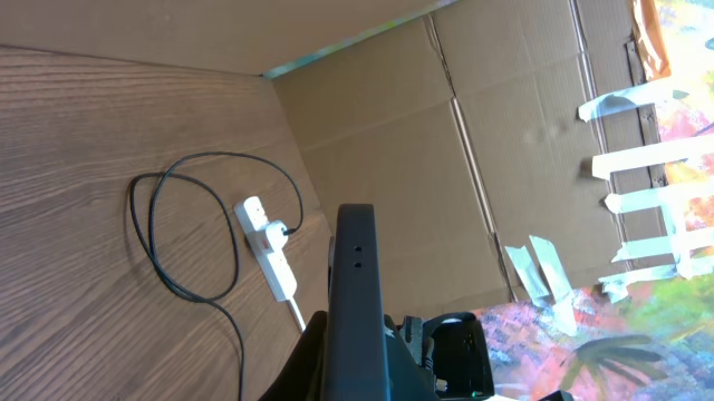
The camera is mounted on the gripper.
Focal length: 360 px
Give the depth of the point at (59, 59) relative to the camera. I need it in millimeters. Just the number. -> 418
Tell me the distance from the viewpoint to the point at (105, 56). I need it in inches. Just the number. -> 19
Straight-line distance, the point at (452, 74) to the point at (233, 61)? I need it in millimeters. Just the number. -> 514
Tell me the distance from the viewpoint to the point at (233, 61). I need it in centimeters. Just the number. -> 72
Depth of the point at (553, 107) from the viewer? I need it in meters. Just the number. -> 0.88
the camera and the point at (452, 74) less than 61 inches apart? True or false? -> true
